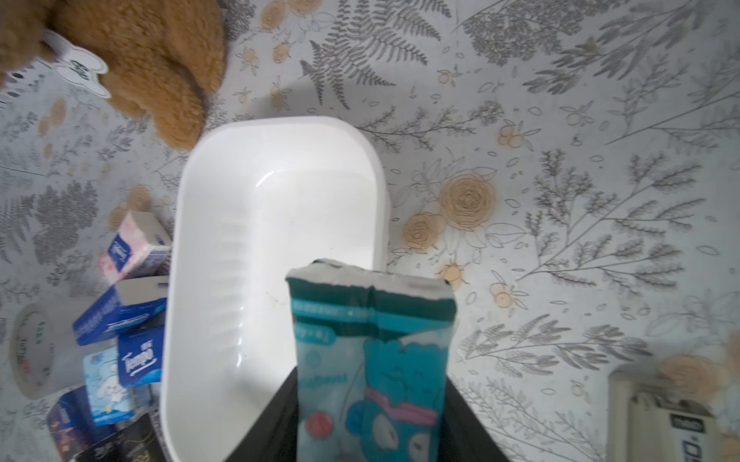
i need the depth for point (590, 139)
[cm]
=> About 17.2 cm.
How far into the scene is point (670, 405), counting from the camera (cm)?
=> About 13.4 cm.
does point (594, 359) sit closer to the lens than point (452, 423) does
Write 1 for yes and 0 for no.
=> 0
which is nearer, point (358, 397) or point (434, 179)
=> Point (358, 397).
